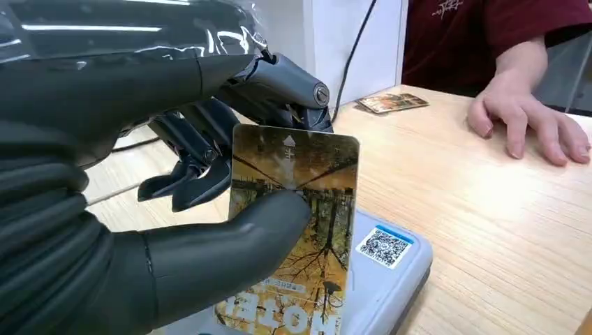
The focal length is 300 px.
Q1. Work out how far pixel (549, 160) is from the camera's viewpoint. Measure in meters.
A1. about 0.267 m

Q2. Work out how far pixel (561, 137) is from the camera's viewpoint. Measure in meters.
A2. about 0.283 m

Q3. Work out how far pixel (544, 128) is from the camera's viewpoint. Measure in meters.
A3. about 0.281 m

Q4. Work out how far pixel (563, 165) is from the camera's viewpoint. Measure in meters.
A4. about 0.260 m

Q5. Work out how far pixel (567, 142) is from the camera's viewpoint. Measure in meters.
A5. about 0.275 m

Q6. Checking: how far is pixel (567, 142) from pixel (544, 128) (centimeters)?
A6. about 2.2 cm

